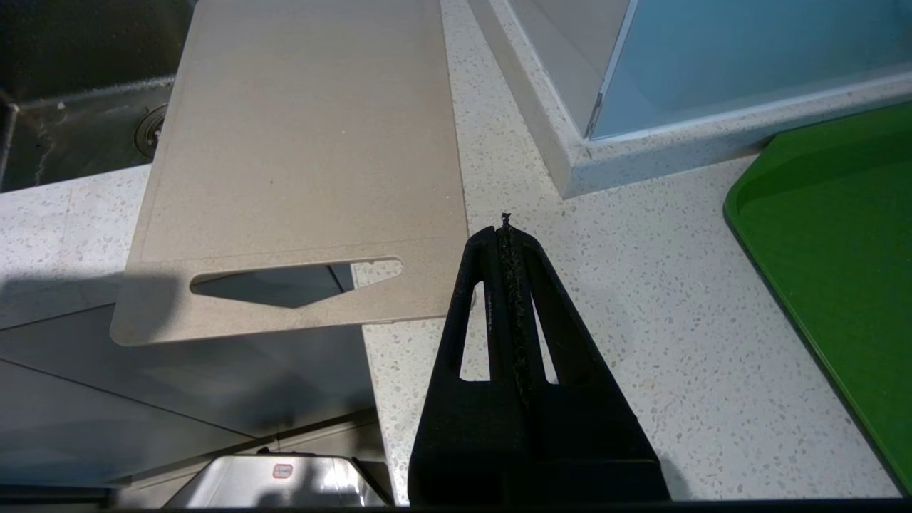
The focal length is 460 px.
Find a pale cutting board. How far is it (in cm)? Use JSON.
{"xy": [305, 177], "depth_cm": 36.3}
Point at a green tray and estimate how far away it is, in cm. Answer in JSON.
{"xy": [818, 201], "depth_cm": 34.7}
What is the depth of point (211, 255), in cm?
33.2
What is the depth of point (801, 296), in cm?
31.2
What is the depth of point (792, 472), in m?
0.259
